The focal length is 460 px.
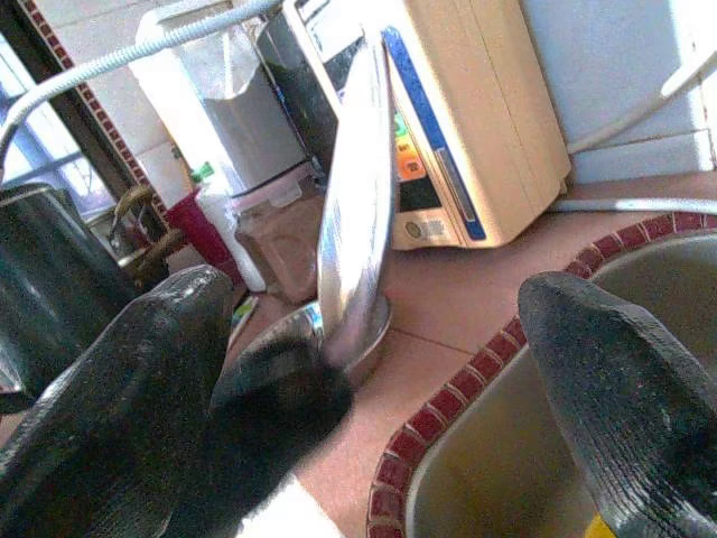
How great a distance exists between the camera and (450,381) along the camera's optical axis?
30.2cm

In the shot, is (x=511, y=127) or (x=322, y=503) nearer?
(x=322, y=503)

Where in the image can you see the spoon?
(356, 192)

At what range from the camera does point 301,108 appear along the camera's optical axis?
1.667 ft

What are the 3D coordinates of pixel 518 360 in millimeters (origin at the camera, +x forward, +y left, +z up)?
(312, -114, -67)

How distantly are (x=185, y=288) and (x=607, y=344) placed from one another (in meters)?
0.07

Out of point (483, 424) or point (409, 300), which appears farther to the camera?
point (409, 300)

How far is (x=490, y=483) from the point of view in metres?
0.30

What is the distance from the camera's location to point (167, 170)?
88.8cm

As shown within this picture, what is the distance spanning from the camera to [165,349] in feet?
0.22

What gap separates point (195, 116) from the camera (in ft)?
1.69

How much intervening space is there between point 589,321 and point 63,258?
0.53 meters

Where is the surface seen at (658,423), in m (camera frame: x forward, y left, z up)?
(0.059, -0.040, -0.021)

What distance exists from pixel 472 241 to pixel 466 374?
0.475 feet

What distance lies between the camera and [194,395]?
0.08 metres

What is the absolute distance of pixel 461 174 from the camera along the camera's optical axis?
37.5 cm

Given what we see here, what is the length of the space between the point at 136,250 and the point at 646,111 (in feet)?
2.18

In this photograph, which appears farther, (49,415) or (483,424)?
(483,424)
